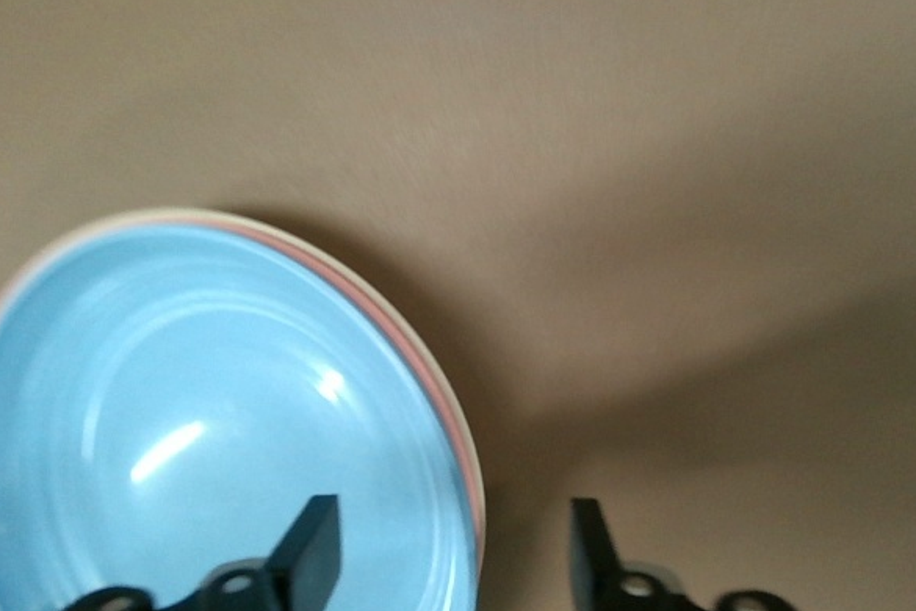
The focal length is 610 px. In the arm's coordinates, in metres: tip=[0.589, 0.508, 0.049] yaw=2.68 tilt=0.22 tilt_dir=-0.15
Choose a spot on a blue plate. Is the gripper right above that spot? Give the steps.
Blue plate: pixel (199, 430)
Spot straight below the gripper: (480, 484)
Error right in the image: about -0.108 m
Error up in the image: about 0.006 m
Image right, in the arm's axes = (cos(yaw), sin(yaw)) = (cos(2.68), sin(2.68)) = (-0.895, 0.445)
Image up, in the arm's axes = (-sin(yaw), cos(yaw)) = (-0.445, -0.895)
Move = error right * image right + error up * image up = -0.108 * (-0.895, 0.445) + 0.006 * (-0.445, -0.895) = (0.094, -0.053) m
Target = tip + move = (0.589, 0.508) + (0.094, -0.053) = (0.683, 0.455) m
Distance to move = sqrt(0.094^2 + (-0.053)^2) = 0.108 m
Lined up (within 0.02 m)? 0.108 >= 0.02, so no
